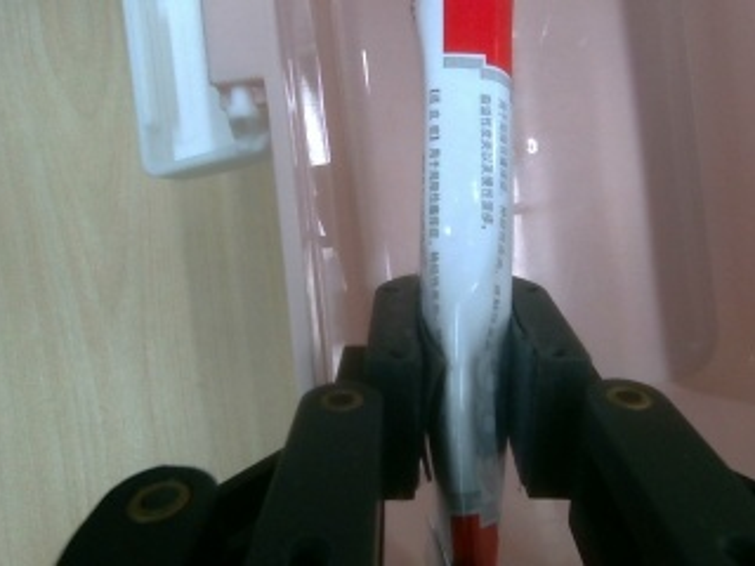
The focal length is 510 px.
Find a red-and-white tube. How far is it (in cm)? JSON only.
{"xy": [463, 27], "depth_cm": 6.9}
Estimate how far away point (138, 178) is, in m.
0.198
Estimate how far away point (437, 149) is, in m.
0.071
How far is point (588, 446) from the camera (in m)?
0.067
